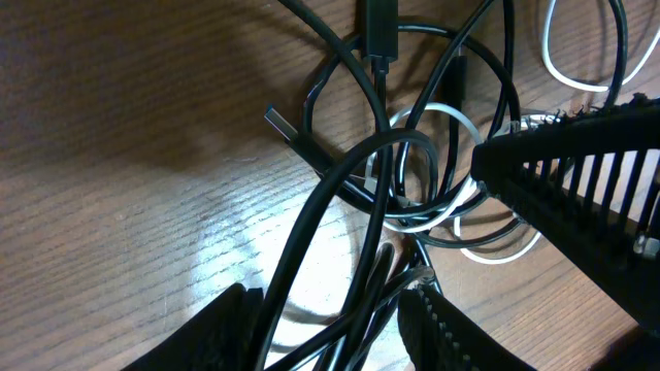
What distance is there between the spot at pixel (57,57) and the spot at pixel (220,216)? [metres] Roughly is fine. Answer in JSON. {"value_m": 0.08}
Compute the depth of the spot at pixel (166,228) in camera coordinates. [metres] Roughly is fine. Answer in JSON. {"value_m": 0.14}
Depth reading at the spot at pixel (223,245)? [metres] Roughly is fine. Answer in JSON. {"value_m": 0.15}
What distance separates the spot at pixel (166,228) from the spot at pixel (616,253)? [metres] Roughly is fine. Answer in JSON. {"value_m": 0.16}
Of the spot at pixel (220,216) and the spot at pixel (71,98), which sits deeper in the scene? Answer in JSON. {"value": "spot at pixel (220,216)"}
Can you tell me whether the spot at pixel (248,127) or the spot at pixel (616,253) is closer to the camera? Answer in JSON. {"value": "spot at pixel (616,253)"}
Range to the spot at pixel (57,57)? [metres] Roughly is fine. Answer in JSON. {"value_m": 0.11}
